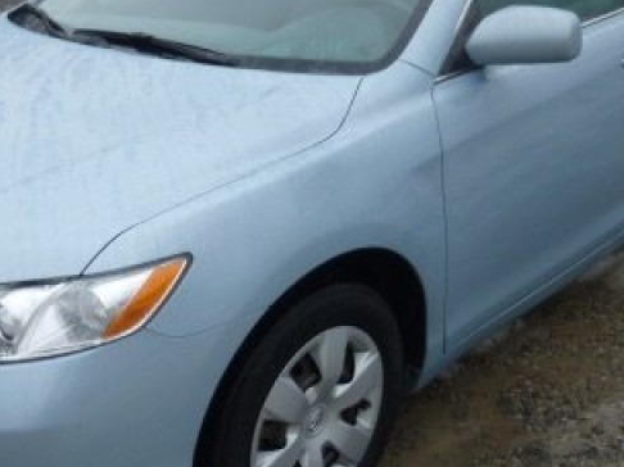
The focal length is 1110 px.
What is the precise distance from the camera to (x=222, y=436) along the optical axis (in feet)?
7.63

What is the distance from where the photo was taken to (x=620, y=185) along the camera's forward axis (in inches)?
144

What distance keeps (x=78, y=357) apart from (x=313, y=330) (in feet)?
1.96

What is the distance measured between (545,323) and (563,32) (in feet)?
4.71

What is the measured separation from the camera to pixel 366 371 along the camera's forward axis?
2.69m

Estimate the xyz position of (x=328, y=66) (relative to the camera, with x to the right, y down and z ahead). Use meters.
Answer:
(0.04, -0.42, 2.82)

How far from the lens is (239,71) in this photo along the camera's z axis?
283 centimetres

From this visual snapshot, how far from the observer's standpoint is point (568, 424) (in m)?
3.32

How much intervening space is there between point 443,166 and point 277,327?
0.67 meters

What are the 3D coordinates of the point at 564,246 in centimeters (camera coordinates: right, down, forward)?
(75, 4, 341)

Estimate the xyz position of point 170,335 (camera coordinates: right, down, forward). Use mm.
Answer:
(-276, 198, 2147)

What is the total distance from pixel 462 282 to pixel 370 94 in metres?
0.58

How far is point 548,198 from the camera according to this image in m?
3.23

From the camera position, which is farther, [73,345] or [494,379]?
[494,379]

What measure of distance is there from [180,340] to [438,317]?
0.93m

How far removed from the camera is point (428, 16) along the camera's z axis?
9.56 feet

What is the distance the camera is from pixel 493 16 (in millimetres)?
2885

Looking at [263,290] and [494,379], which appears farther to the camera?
[494,379]

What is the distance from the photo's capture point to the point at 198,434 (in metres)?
2.28

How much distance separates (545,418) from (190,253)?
156 centimetres
